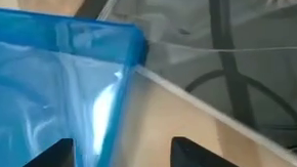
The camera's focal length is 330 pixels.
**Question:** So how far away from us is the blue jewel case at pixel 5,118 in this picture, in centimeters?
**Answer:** 15.0

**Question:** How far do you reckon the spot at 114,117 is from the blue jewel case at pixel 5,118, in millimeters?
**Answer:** 54

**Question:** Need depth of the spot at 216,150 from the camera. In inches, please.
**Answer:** 6.0

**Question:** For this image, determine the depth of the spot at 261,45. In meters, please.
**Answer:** 0.153

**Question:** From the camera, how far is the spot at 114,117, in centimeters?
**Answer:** 14.3

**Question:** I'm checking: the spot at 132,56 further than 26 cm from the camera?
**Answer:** no

